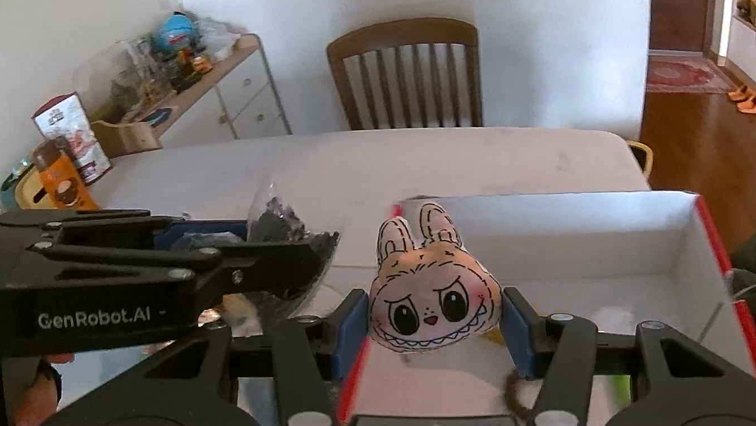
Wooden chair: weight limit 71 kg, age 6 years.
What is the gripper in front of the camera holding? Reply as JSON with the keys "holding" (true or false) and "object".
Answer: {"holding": true, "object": "plush toy head with bunny ears"}
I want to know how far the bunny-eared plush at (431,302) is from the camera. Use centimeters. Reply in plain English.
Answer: The bunny-eared plush at (431,302) is at a depth of 13.6 cm.
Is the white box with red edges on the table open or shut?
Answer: The white box with red edges is open.
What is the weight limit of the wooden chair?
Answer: 71 kg
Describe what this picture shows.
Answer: A gripper holds a plush face with rabbit-like ears over a table with a white and red box on it, with a wooden chair and a cabinet behind.
